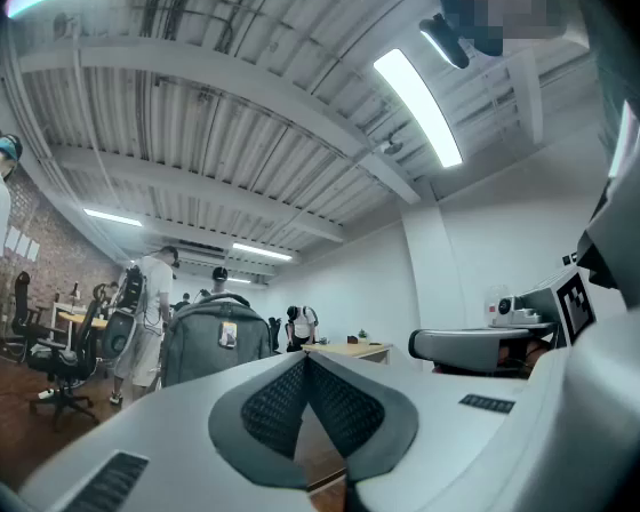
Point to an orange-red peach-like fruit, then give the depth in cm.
I don't see an orange-red peach-like fruit.
Between the spot at pixel (261, 224) and the spot at pixel (263, 149), which is at greater depth? Answer in a sentence.
Comparing the spot at pixel (261, 224) with the spot at pixel (263, 149), the object at greater depth is the spot at pixel (261, 224).
What's the depth of the backpack located at (214, 341) in this frame? I need it in cm. Answer in a sentence.
The range from the camera to the backpack located at (214, 341) is 35 centimeters.
